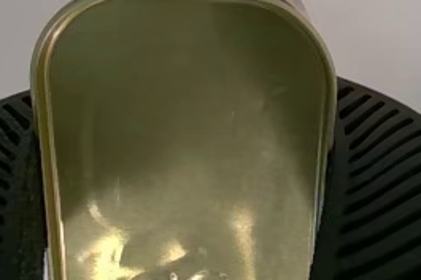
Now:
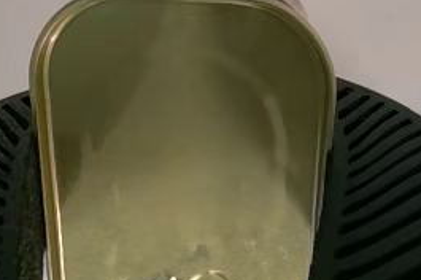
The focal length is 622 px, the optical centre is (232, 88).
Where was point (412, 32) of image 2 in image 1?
out of view
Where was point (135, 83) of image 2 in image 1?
moved
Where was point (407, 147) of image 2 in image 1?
on the gripper
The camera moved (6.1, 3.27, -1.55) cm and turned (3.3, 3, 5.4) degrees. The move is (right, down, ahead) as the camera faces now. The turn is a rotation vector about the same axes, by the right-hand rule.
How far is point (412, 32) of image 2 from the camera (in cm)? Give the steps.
In image 1: out of view, so can't triangulate
Estimated depth ≈ 55.4 cm
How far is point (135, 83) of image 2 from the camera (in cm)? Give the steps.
In image 1: it moved, so can't triangulate
Estimated depth ≈ 11.2 cm
